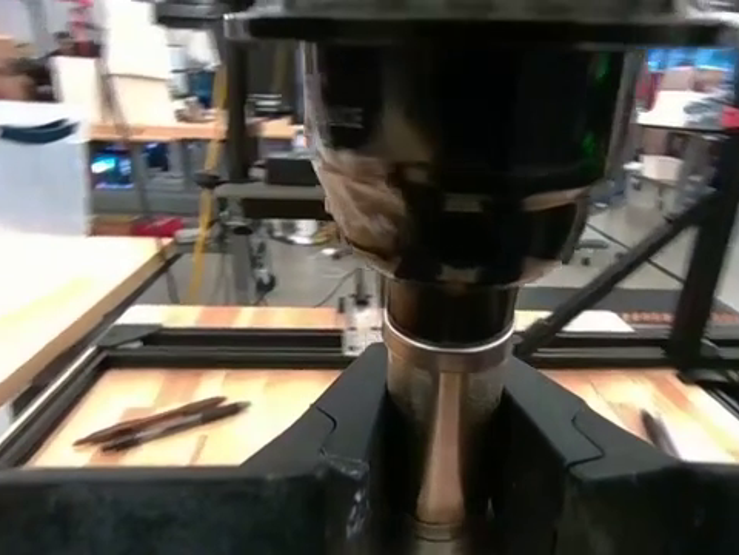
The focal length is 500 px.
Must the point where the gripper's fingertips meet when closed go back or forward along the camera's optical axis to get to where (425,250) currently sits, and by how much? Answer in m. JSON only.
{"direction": "back", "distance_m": 0.044}

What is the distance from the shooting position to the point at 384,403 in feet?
0.253

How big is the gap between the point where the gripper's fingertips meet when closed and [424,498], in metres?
0.033

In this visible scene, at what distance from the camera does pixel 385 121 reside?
5.8 centimetres

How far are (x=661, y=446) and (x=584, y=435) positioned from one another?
1.407ft

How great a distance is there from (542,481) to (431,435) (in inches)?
0.73

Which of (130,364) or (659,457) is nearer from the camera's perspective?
(659,457)

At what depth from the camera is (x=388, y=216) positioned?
0.064m

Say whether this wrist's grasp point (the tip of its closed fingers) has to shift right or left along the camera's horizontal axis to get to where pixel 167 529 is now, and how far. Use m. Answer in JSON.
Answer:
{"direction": "left", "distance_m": 0.030}

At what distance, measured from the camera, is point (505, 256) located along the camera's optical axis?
0.064 metres

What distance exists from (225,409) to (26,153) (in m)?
0.528

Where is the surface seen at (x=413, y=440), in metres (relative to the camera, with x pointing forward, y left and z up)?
(0.079, -0.007, -0.026)

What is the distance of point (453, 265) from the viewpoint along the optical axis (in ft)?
0.212

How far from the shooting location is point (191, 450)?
377 millimetres

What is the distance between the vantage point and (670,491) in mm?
40

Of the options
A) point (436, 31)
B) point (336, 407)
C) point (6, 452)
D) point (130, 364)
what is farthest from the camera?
point (130, 364)

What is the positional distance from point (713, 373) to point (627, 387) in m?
0.112

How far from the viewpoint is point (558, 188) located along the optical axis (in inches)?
2.35

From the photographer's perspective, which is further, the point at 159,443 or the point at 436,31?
the point at 159,443

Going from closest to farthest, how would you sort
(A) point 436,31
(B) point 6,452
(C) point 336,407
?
(A) point 436,31, (C) point 336,407, (B) point 6,452

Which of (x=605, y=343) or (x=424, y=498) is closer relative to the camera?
(x=424, y=498)

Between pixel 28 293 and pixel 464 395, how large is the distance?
1.928 ft

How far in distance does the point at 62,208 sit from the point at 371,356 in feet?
2.757

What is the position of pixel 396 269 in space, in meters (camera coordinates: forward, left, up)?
(0.069, -0.004, 0.001)

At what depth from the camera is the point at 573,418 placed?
6.9cm

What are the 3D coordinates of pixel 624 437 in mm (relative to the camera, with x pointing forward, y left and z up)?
(64, -34, -21)

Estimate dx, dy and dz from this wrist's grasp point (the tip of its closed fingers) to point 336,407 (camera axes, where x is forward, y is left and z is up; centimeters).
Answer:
(-3.5, 2.0, 0.1)
